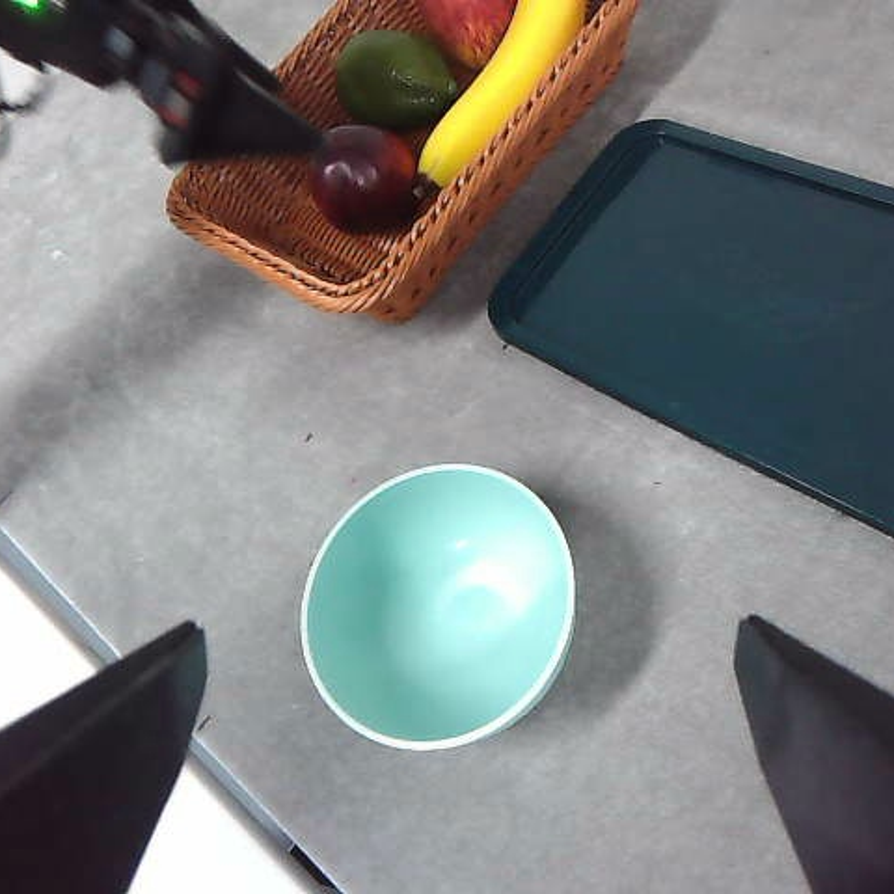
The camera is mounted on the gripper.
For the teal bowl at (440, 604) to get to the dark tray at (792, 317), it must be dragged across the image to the right.
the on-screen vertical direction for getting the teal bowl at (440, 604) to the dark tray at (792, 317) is up
